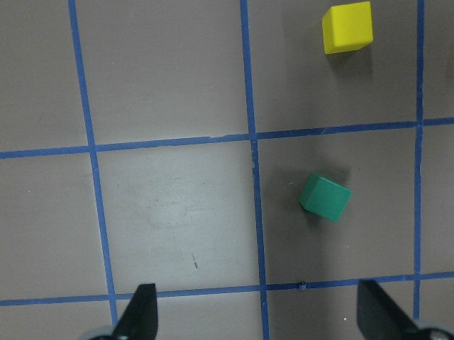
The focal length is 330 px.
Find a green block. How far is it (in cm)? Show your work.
Location: (325, 197)
Edges: (303, 188), (345, 207)
Size in the image = sqrt((345 - 303)^2 + (207 - 188)^2) = 46 px
Physical size: about 6.3 cm
Distance from the camera = focal length * physical size / size in the image = 330 * 6.3 / 46 = 45.2 cm
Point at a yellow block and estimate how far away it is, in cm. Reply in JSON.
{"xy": [347, 26], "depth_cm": 41.3}
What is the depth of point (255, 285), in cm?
52.2
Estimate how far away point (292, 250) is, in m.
0.512
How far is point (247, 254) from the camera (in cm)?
51.4
